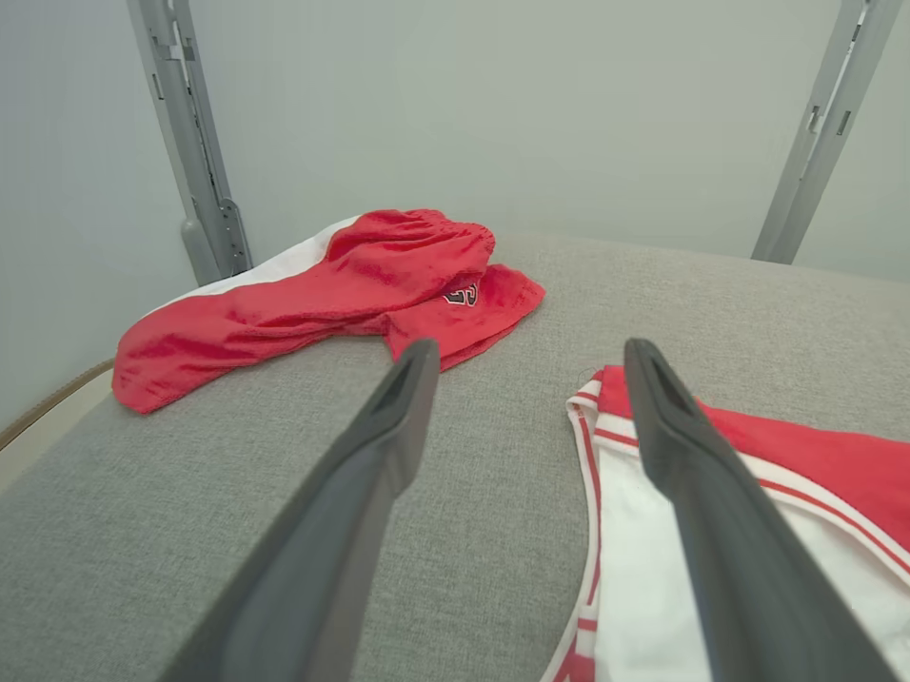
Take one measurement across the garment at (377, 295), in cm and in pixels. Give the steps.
Real span ≈ 28.7 cm
Opposite edges: (126, 332), (523, 274)
Apparent span = sqrt((523 - 126)^2 + (332 - 274)^2) = 401 px
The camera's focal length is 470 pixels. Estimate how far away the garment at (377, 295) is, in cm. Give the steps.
Distance = focal length * real span / apparent span = 470 * 28.7 / 401 = 33.6 cm
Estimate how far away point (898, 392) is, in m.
0.311
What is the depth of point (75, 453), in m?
0.249
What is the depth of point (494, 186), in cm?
80.0
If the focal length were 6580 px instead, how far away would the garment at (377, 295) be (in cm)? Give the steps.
Distance = focal length * real span / apparent span = 6580 * 28.7 / 401 = 470.9 cm
